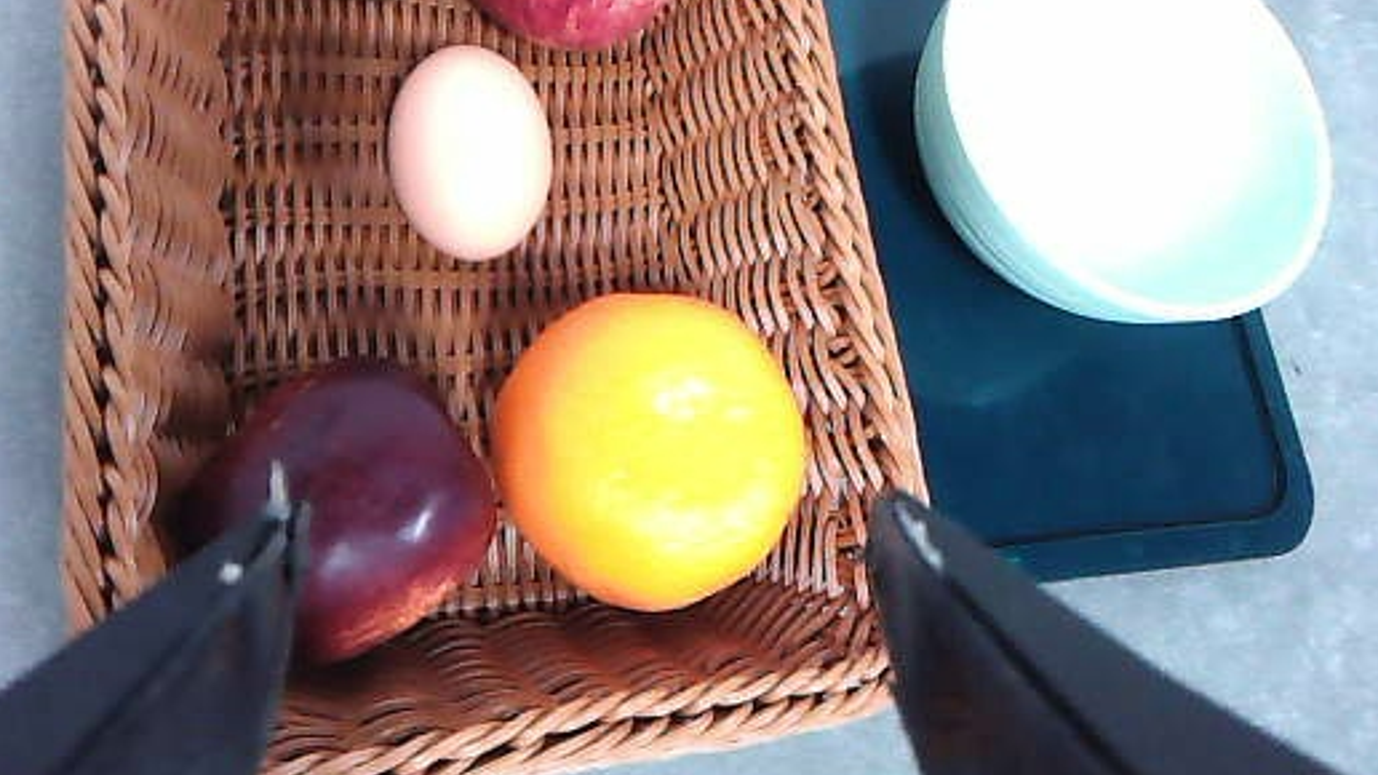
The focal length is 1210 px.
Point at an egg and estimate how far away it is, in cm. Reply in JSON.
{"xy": [468, 124], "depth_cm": 31.5}
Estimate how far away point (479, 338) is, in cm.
33.9
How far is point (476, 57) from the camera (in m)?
0.327
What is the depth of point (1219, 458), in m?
0.412
